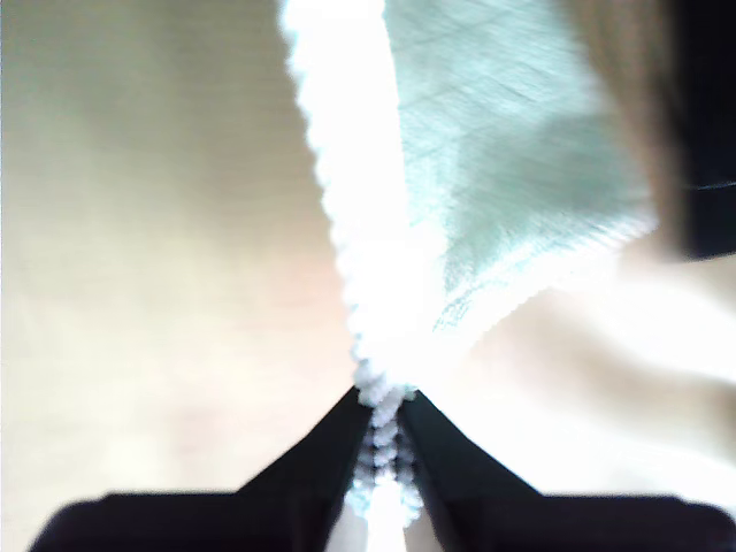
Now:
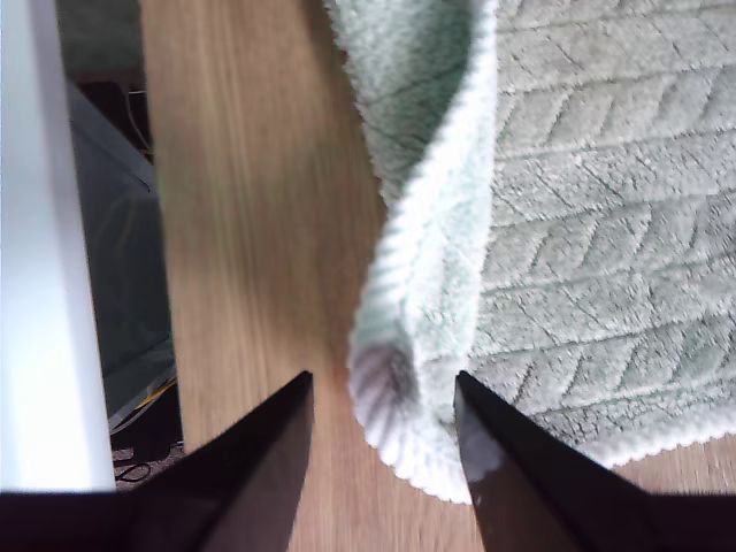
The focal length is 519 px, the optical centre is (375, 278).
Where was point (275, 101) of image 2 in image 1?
out of view
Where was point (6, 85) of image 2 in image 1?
out of view
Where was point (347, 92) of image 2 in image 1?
out of view
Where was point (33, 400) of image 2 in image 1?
out of view
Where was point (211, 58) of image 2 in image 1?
out of view
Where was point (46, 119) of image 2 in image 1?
out of view
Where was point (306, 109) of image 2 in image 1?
out of view
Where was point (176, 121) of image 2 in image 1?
out of view
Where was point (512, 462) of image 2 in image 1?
on the gripper
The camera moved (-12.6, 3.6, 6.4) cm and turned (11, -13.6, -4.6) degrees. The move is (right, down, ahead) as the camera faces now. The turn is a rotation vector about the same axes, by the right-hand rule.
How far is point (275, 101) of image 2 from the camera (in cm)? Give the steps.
In image 1: out of view, so can't triangulate
Depth ≈ 17.0 cm
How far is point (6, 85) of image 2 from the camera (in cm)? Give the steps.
In image 1: out of view, so can't triangulate
Depth ≈ 16.3 cm
